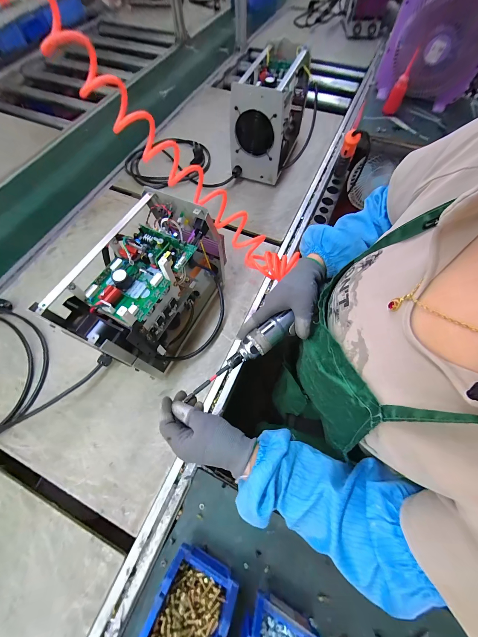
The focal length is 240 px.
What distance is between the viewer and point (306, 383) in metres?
0.34

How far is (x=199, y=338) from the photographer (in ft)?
1.85

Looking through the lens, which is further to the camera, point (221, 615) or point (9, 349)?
point (9, 349)

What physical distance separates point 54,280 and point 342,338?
2.270ft

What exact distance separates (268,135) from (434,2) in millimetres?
645

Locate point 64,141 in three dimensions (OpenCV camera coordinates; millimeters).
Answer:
(-705, -714, 958)

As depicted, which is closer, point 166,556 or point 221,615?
point 221,615

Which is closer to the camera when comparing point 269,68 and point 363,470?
point 363,470

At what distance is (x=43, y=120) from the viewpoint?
3.397 feet

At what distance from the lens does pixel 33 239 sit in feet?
2.63

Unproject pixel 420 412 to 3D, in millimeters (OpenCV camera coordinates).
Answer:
(130, 67, 169)

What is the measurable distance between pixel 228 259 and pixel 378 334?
0.50 m

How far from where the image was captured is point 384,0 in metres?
1.03

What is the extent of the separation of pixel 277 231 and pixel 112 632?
0.86 meters

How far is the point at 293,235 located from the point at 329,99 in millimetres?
730

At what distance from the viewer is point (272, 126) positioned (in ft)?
2.06

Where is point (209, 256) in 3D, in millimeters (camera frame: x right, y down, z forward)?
(-69, -147, 559)

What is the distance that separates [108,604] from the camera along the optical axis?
1.232 ft

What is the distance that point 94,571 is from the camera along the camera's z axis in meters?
0.39

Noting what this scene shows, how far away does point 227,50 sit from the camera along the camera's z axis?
1174 mm

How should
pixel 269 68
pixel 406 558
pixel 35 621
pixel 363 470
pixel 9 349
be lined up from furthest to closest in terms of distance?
pixel 269 68, pixel 9 349, pixel 35 621, pixel 363 470, pixel 406 558

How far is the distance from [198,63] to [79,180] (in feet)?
2.58

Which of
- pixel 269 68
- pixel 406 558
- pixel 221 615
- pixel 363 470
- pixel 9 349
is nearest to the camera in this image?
pixel 406 558
